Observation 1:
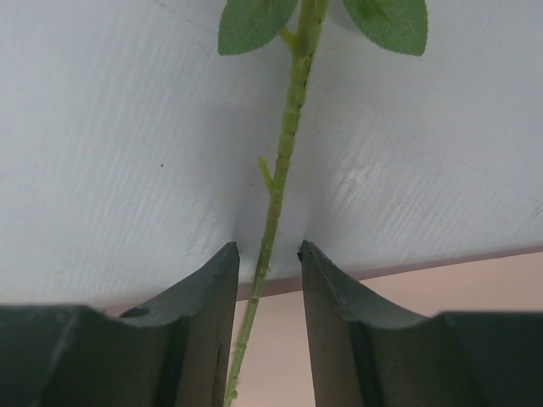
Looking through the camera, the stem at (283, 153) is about 130 millimeters away.
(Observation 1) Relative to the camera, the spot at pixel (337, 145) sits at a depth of 132 millimeters.
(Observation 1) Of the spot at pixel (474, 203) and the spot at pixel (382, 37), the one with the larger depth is the spot at pixel (474, 203).
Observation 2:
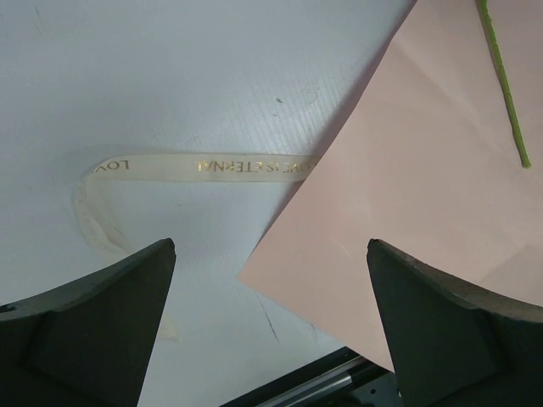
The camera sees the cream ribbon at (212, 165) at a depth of 289 millimeters.
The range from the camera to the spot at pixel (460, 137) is 334 millimeters.
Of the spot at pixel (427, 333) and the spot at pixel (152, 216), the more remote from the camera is the spot at pixel (152, 216).
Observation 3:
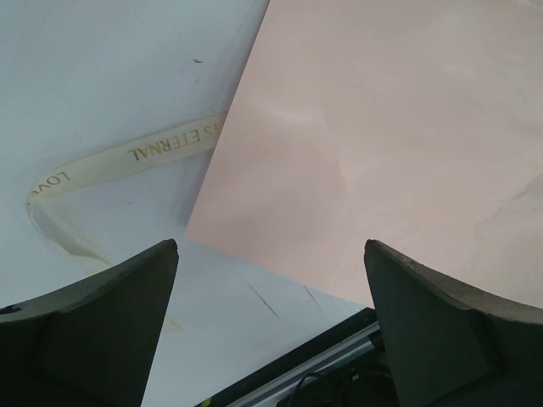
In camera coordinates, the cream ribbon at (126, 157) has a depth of 258 millimeters.
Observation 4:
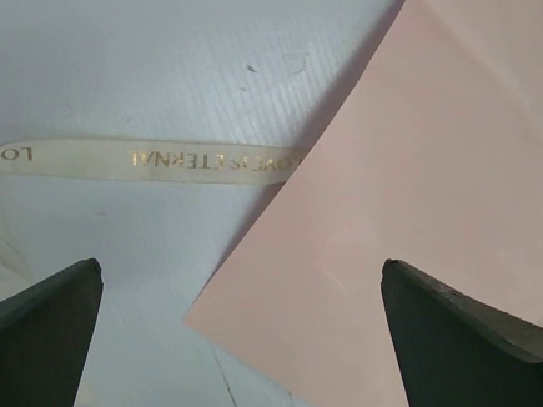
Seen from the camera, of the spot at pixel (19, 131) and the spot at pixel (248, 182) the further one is the spot at pixel (248, 182).
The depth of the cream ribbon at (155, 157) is 295 millimeters.
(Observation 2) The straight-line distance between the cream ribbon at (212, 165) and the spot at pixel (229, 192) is 28 millimeters.
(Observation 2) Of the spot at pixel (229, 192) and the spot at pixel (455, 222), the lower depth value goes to the spot at pixel (229, 192).
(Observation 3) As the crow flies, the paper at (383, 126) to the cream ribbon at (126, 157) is 200 millimeters.
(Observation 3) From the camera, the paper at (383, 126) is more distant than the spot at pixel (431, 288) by 167 millimeters.
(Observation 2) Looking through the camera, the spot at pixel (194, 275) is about 308 millimeters away.
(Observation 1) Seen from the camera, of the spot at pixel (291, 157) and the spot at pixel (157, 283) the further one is the spot at pixel (157, 283).
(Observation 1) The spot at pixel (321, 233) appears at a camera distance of 145 millimeters.
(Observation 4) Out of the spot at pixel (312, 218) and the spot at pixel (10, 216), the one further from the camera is the spot at pixel (312, 218).
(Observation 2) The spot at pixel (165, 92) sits 268 millimeters from the camera.
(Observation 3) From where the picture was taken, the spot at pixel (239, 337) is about 327 millimeters away.
